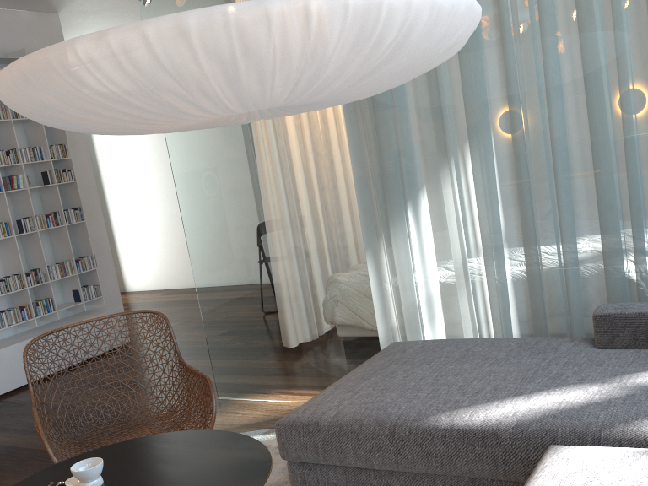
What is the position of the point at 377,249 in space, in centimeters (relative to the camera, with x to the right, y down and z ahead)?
(26, 3, 358)

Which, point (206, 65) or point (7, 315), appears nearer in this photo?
point (206, 65)

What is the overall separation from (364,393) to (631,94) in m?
1.53

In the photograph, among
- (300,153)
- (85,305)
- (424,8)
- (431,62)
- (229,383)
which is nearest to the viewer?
(424,8)

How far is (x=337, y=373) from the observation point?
12.6 ft

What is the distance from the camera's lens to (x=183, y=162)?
162 inches

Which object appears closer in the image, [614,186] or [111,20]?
[614,186]

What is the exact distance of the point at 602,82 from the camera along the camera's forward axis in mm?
2921

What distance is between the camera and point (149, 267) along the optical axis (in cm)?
907

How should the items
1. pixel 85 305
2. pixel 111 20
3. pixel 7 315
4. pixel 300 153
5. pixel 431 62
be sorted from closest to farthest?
pixel 431 62
pixel 300 153
pixel 7 315
pixel 85 305
pixel 111 20

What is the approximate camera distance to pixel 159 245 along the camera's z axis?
29.2 ft

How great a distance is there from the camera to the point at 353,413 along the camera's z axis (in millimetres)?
2493

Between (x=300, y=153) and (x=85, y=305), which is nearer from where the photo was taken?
(x=300, y=153)

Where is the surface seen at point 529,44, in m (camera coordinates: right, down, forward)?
(0.83, -0.80, 3.04)

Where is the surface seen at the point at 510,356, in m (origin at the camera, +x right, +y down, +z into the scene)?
(0.70, 0.42, 2.76)

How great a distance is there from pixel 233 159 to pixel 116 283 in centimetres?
312

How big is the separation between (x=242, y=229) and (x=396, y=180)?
96 centimetres

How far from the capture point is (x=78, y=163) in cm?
639

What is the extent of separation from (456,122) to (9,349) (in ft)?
12.1

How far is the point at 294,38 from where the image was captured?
1709 mm

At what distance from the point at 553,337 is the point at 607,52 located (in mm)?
1184

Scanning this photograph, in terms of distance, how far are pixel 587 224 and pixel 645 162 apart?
0.33 m

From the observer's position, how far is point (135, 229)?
29.8 ft
